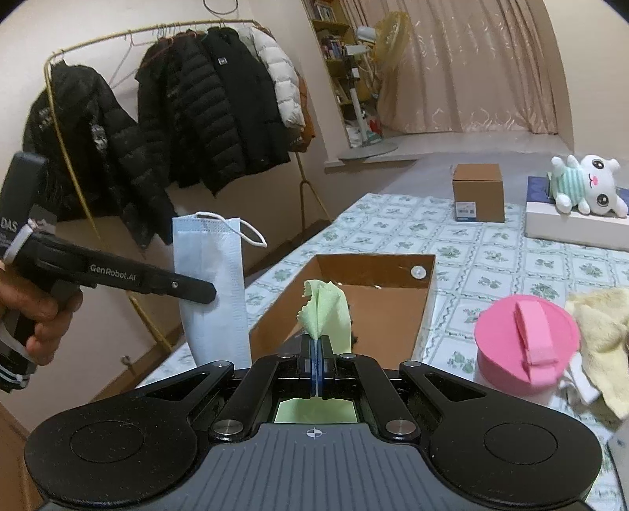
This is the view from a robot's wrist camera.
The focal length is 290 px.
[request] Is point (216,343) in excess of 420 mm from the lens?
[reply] no
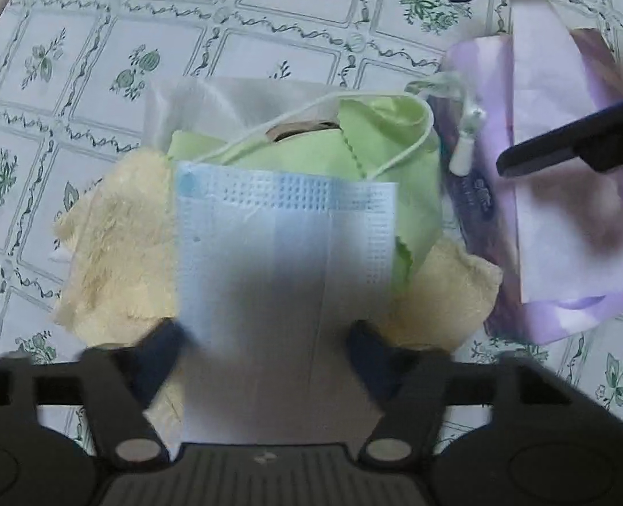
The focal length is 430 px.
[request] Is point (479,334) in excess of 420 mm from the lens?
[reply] no
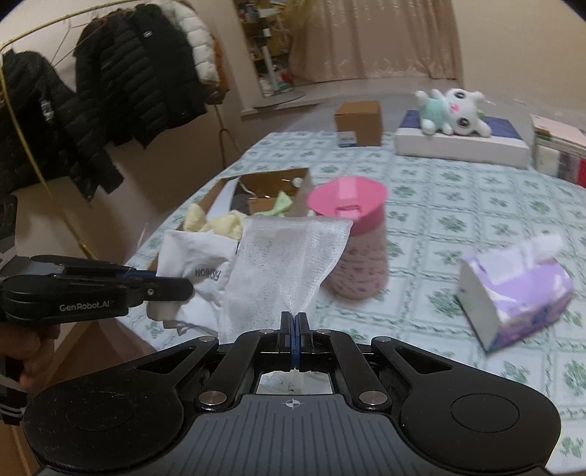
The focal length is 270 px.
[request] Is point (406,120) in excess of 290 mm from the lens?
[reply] yes
